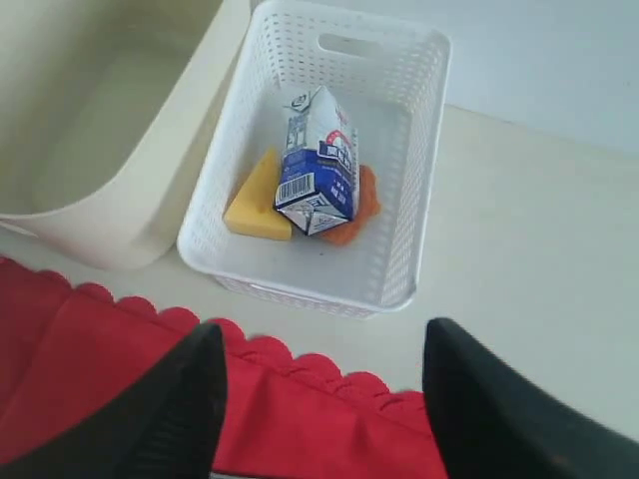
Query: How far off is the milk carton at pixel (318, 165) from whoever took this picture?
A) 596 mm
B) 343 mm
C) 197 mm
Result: B) 343 mm
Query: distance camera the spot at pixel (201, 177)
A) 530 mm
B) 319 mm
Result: B) 319 mm
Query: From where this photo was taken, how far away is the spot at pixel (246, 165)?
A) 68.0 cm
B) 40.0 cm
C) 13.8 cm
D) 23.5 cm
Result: B) 40.0 cm
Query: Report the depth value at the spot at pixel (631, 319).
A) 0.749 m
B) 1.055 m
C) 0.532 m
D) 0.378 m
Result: D) 0.378 m
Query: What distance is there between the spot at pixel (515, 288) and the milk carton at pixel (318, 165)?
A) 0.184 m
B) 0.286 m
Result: A) 0.184 m
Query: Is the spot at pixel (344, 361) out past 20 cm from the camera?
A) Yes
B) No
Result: A) Yes
